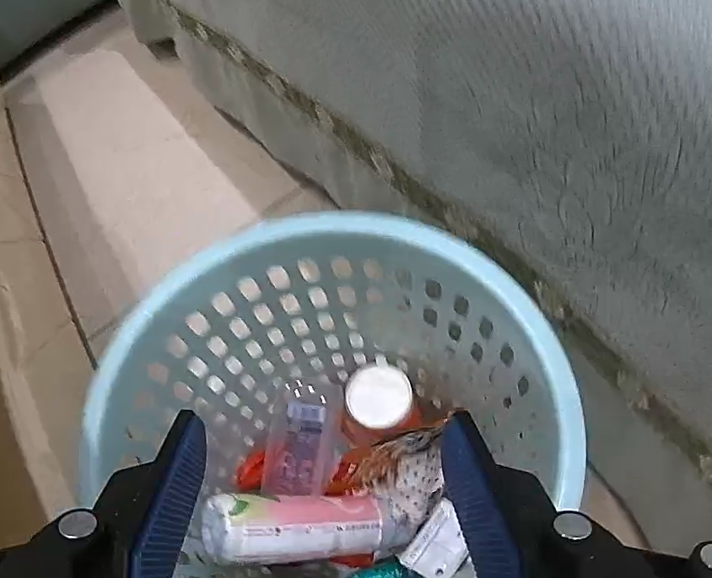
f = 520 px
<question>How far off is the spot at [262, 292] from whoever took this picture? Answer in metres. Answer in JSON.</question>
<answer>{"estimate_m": 0.340}</answer>
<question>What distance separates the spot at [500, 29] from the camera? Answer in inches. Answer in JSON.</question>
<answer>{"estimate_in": 8.2}</answer>
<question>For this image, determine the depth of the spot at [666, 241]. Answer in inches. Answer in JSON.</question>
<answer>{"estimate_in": 8.1}</answer>
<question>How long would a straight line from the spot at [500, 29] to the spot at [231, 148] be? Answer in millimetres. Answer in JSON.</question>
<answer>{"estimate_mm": 574}</answer>
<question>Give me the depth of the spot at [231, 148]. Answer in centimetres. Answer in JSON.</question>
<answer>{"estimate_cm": 72.1}</answer>
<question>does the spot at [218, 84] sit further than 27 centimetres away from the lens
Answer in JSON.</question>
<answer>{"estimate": true}</answer>
